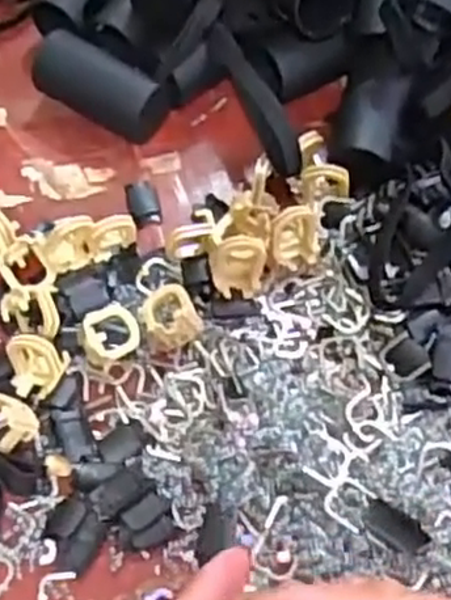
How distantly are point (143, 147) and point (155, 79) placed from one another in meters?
0.034

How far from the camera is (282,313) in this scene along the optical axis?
371 millimetres

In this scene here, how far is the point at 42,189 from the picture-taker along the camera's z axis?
40.4 cm

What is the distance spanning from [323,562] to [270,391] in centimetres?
7.2

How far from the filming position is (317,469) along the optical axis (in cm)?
32.7

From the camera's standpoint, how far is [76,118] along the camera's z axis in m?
0.422

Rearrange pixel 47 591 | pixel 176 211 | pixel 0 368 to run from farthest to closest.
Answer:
pixel 176 211 → pixel 0 368 → pixel 47 591

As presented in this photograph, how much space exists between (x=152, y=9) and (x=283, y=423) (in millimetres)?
203

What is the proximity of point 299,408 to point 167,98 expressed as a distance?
0.162 meters

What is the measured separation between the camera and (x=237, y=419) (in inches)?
13.26

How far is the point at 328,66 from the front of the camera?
16.17 inches

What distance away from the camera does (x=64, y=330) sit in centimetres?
36.0

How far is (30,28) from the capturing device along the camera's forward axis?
443mm

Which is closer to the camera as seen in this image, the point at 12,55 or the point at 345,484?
the point at 345,484

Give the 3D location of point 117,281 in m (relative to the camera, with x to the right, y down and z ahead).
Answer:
(-0.048, -0.008, 0.372)

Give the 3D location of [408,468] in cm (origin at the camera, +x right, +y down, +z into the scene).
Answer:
(7.3, 6.7, 33.4)

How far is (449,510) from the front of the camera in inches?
12.99

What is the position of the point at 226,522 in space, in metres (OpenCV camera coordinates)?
(0.000, 0.088, 0.330)

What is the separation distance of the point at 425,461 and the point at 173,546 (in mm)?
107

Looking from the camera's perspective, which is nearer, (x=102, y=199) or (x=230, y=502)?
(x=230, y=502)

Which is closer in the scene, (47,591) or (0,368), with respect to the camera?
(47,591)

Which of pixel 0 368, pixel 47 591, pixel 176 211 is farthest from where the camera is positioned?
pixel 176 211

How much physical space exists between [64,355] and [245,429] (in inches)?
3.30
